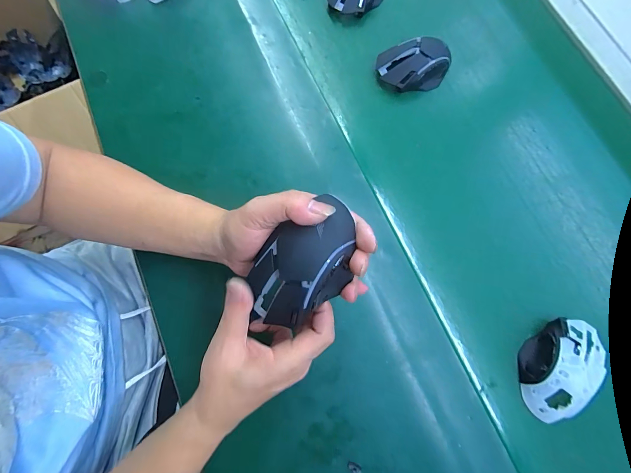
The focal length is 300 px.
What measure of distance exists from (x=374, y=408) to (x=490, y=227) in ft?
0.914

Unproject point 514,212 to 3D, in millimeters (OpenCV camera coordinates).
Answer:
(271, -33, 414)

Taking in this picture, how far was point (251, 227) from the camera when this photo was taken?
0.780ft

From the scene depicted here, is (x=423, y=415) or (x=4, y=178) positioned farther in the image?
(x=423, y=415)

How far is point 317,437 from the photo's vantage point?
0.325 m

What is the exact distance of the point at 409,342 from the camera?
344 mm

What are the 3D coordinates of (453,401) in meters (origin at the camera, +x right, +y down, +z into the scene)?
(0.150, 0.180, 0.332)

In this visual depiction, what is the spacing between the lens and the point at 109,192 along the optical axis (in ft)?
0.980

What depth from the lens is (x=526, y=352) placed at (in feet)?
1.180

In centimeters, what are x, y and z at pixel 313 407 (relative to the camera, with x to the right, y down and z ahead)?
(-0.3, 18.8, 33.4)

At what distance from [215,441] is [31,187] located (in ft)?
0.942

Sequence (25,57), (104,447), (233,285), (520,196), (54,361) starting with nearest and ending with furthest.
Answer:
1. (233,285)
2. (54,361)
3. (104,447)
4. (520,196)
5. (25,57)

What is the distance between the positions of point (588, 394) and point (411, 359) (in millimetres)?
184

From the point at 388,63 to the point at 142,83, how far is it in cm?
34.8

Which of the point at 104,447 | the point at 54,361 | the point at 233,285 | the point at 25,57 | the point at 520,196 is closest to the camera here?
the point at 233,285

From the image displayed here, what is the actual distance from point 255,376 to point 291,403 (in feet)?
0.382

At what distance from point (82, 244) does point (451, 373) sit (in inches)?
20.55

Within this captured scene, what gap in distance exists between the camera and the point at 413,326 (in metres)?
0.350

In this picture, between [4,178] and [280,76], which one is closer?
[4,178]

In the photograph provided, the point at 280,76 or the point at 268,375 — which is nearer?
the point at 268,375

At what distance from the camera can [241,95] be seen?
0.419 meters

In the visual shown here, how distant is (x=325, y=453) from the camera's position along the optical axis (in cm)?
32.0

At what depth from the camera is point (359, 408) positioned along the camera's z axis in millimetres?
333
